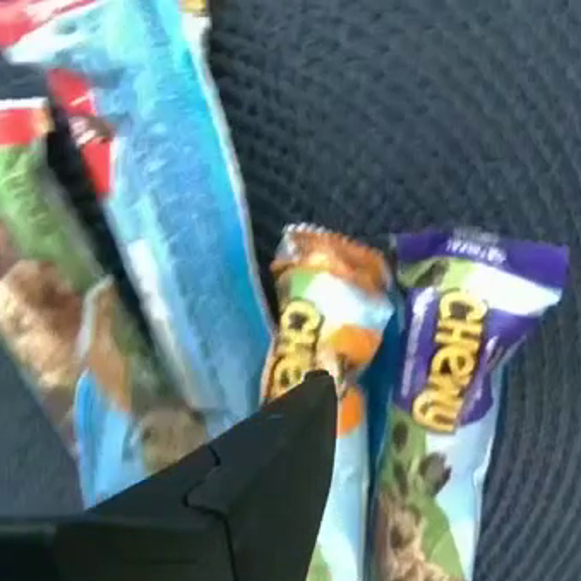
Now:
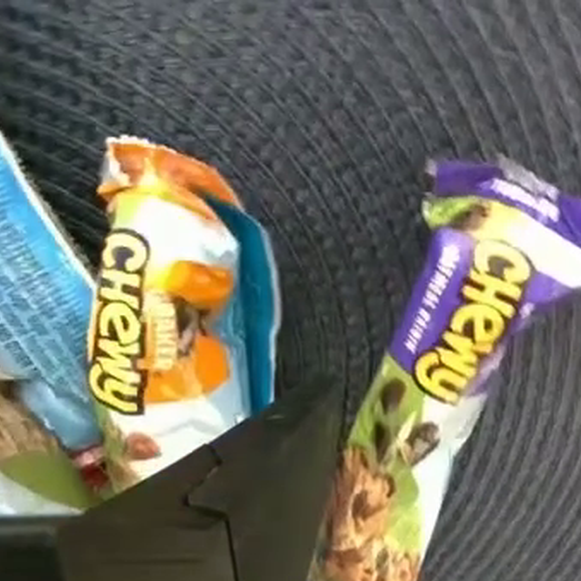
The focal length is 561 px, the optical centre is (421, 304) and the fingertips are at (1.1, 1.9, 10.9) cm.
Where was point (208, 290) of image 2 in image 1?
[363, 348]
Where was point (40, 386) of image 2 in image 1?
[224, 416]
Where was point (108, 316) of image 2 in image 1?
[283, 366]
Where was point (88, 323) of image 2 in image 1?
[264, 371]
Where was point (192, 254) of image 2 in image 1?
[355, 319]
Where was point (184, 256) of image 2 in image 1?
[348, 320]
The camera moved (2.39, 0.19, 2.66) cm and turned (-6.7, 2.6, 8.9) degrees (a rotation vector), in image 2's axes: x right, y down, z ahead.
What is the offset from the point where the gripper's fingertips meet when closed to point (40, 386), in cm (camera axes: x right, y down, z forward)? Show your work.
Same point in image 1: (224, 416)
Lens distortion: small
Without the rotation = (224, 416) rotated by (6.7, -2.6, -8.9) degrees = (214, 381)
Parallax in x = 214 − 40 = 174 px
Pixels from centre = 214 − 421 = -207 px
Depth = (focal length × move right − pixels from centre × move ahead) / parallax = (561 × 2.39 − (-207) × 2.66) / 174 = (1340.79 − (-550.62)) / 174 = 1891.41 / 174 = 10.9 cm
Right of the camera = (x − centre x) × depth / focal length = (40 − 421) × 10.9 / 561 = -7.4 cm
Down from the camera = (y − centre y) × depth / focal length = (386 − 304) × 10.9 / 561 = 1.6 cm
From the fingertips = (right, down, depth) − fingertips = (-7.4, 1.6, 10.9) − (1.1, 1.9, 10.9) = (-8.5, -0.3, 0.0) cm
If I closed now, would that point be between the fingertips? no
